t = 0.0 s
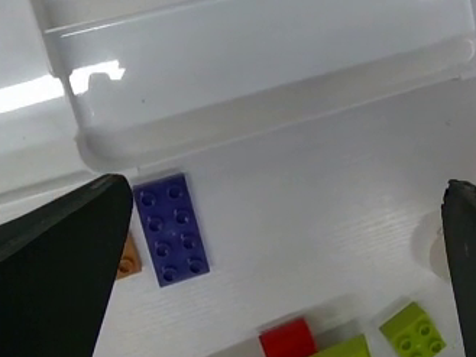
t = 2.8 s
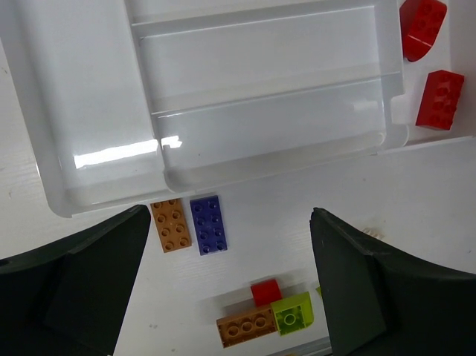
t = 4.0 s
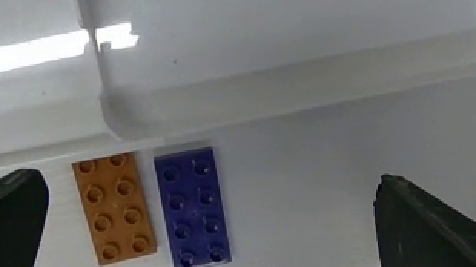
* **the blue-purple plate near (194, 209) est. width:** 0.03 meters.
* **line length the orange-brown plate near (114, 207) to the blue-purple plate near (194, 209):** 0.04 meters.
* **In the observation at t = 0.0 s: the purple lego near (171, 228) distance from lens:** 0.34 meters.
